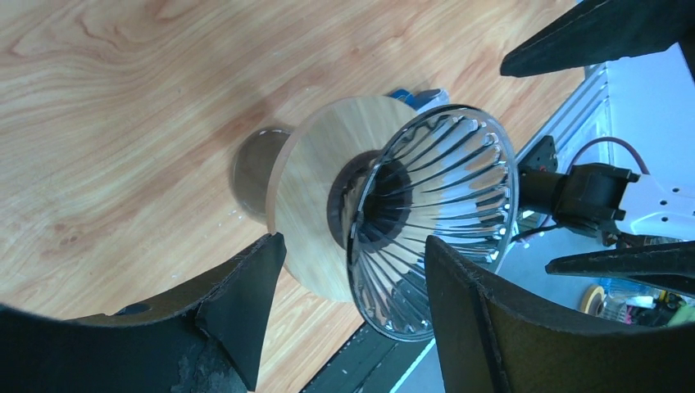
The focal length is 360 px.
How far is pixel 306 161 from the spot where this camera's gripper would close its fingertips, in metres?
0.048

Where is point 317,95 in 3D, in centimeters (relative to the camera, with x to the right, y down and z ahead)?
(-3.3, -9.6, 32.5)

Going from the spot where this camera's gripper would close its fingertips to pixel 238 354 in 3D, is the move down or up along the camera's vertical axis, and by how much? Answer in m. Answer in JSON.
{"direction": "down", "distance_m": 0.024}

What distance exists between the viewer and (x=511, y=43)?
0.471m

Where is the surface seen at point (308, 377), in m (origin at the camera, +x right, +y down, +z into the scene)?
(-0.050, 0.197, 0.390)

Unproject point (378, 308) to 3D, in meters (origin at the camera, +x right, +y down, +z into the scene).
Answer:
(0.011, 0.047, 0.154)

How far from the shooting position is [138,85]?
0.803 feet

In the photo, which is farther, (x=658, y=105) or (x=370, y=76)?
(x=658, y=105)

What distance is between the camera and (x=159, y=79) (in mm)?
251

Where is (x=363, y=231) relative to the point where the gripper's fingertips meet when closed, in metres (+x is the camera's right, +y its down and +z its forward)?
(0.007, 0.001, 0.062)

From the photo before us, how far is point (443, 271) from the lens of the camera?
0.115 m

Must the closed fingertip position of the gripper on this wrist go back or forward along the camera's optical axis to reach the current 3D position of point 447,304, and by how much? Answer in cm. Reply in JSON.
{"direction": "back", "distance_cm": 3.9}

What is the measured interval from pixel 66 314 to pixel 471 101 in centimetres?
45.7

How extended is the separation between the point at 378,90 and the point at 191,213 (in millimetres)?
214

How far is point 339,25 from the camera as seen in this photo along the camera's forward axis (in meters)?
0.323

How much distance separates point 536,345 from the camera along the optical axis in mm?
58

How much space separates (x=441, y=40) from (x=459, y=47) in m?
0.032

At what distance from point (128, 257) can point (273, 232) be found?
0.161 metres

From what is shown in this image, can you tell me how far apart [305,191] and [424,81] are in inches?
10.88

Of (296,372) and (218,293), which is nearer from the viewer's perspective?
(218,293)

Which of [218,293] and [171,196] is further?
[171,196]

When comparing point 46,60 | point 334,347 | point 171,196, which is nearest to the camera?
point 46,60

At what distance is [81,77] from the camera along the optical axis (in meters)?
0.227

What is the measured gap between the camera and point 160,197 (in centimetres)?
26.8

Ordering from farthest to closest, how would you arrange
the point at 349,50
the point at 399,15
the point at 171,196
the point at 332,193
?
the point at 399,15 → the point at 349,50 → the point at 171,196 → the point at 332,193

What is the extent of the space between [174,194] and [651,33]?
0.980 ft

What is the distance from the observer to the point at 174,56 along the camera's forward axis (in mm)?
254
